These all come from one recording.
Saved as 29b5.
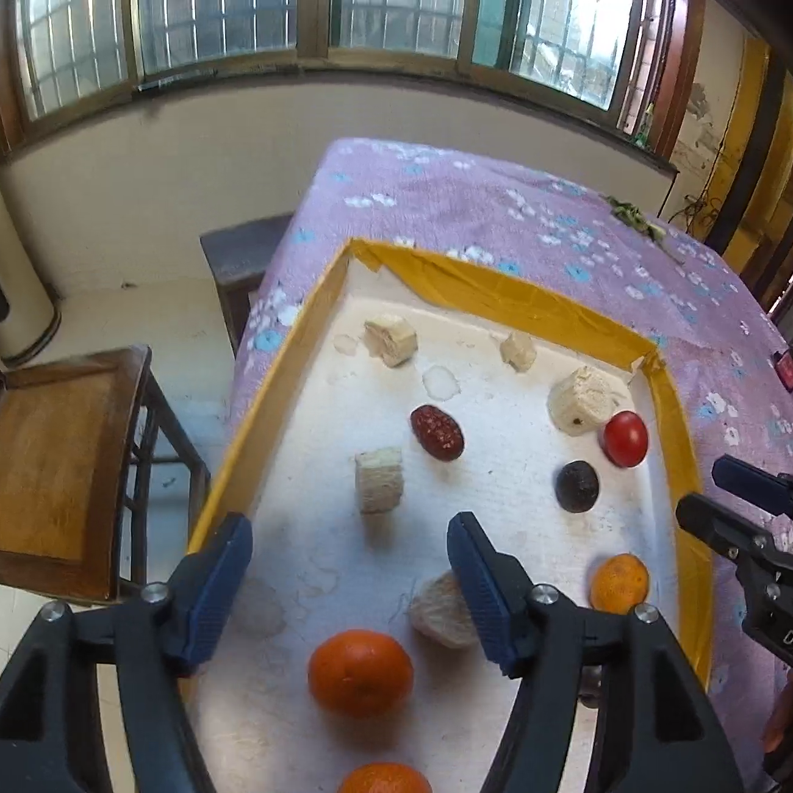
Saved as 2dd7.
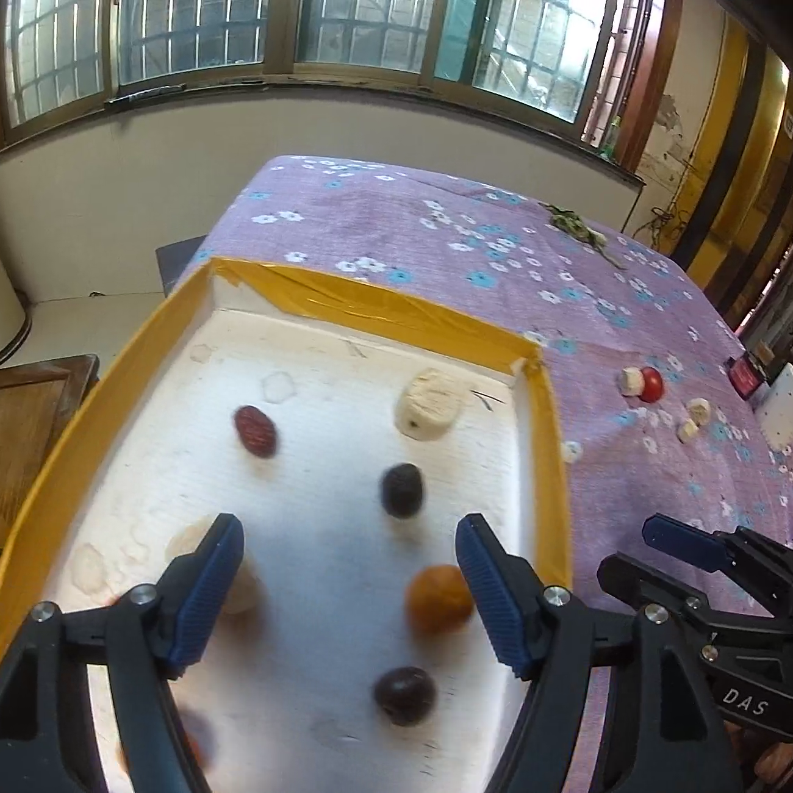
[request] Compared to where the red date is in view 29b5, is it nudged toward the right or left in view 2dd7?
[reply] left
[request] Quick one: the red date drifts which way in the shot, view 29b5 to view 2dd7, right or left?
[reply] left
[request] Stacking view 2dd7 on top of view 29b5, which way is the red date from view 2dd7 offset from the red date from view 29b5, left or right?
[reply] left
